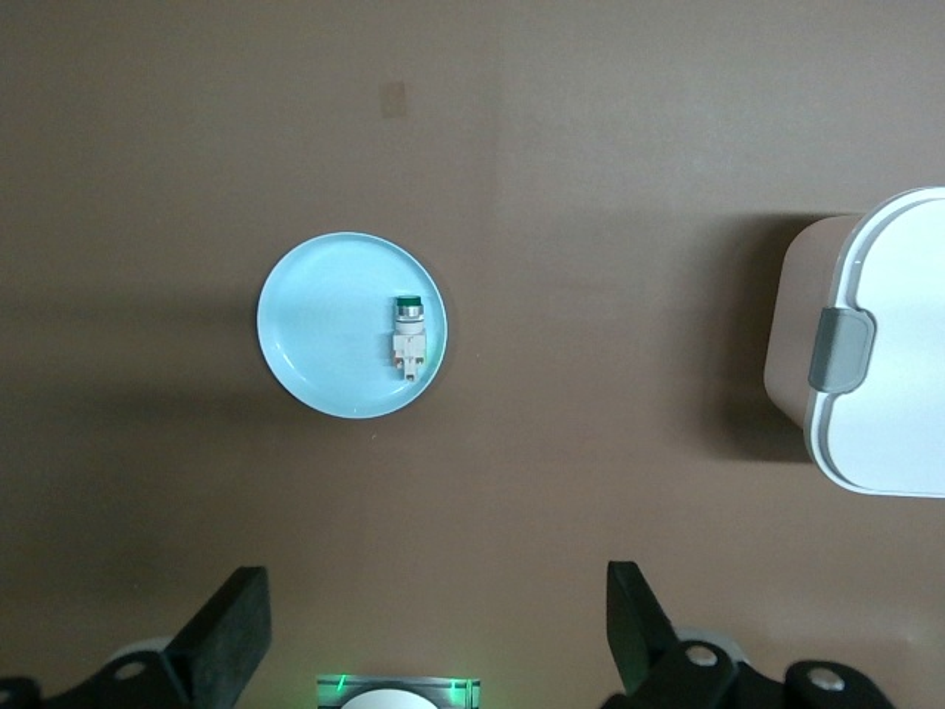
**Is the light blue plate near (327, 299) on the gripper's right or left side? Answer in a sentence.**
Pretty sure it's left.

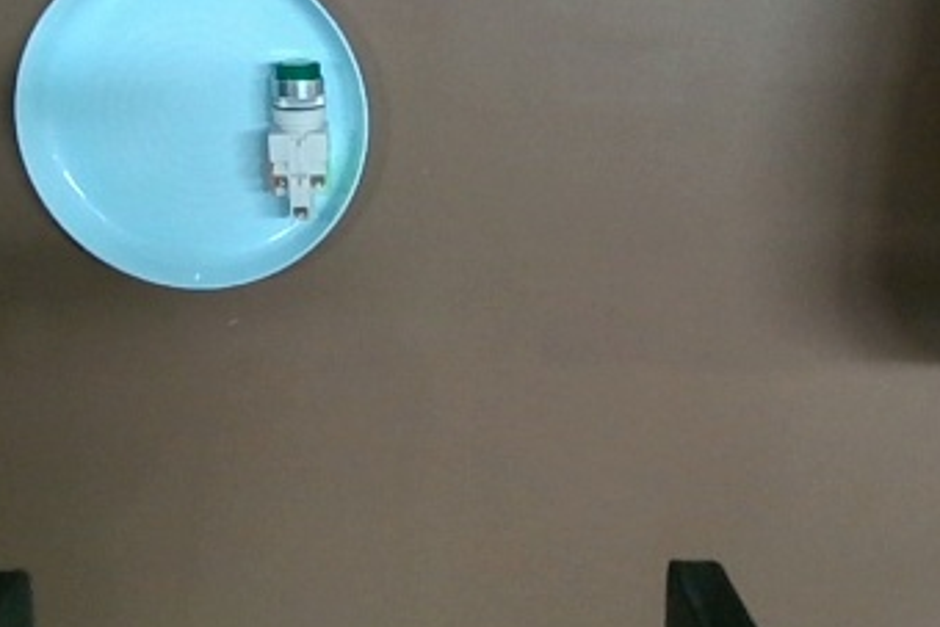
**Is the light blue plate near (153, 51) on the gripper's right or left side? Answer in a sentence.**
Pretty sure it's left.

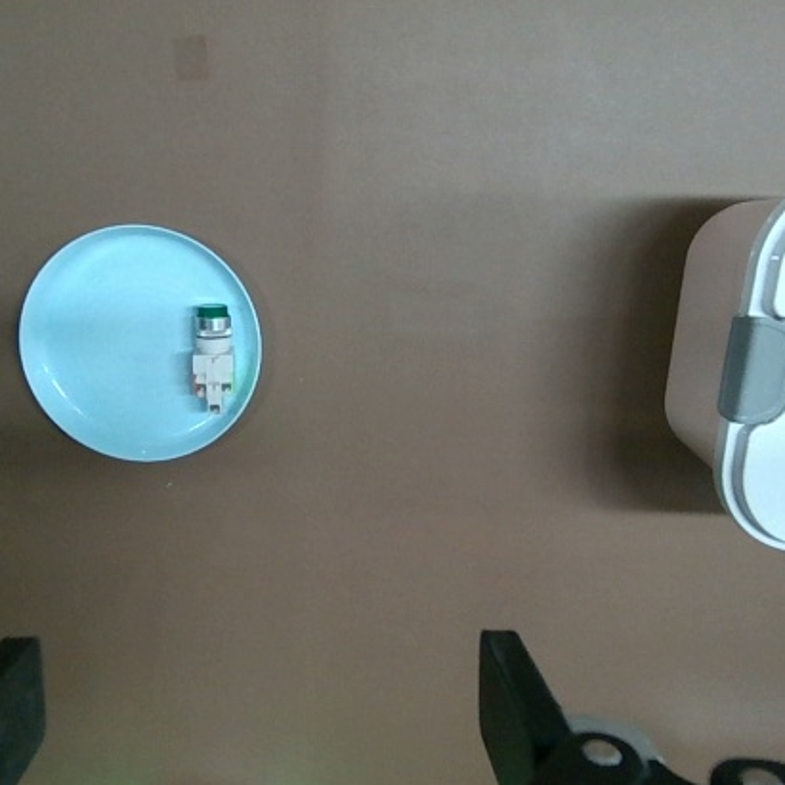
**Is the light blue plate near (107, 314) on the gripper's right or left side? Answer in a sentence.**
Pretty sure it's left.

